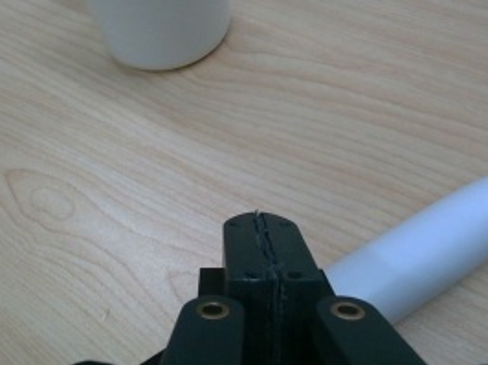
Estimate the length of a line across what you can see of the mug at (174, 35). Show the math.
True size ~ 6.2 cm
Edges: (101, 35), (224, 35)
Apparent size = 224 - 101 = 123 px
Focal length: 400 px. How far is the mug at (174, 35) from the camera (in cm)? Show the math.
Depth = focal length * true size / apparent size = 400 * 6.2 / 123 = 20.2 cm
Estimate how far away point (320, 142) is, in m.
0.172
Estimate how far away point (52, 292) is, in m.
0.151
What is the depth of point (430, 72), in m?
0.186
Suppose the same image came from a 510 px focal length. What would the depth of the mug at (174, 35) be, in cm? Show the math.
Depth = focal length * true size / apparent size = 510 * 6.2 / 123 = 25.7 cm
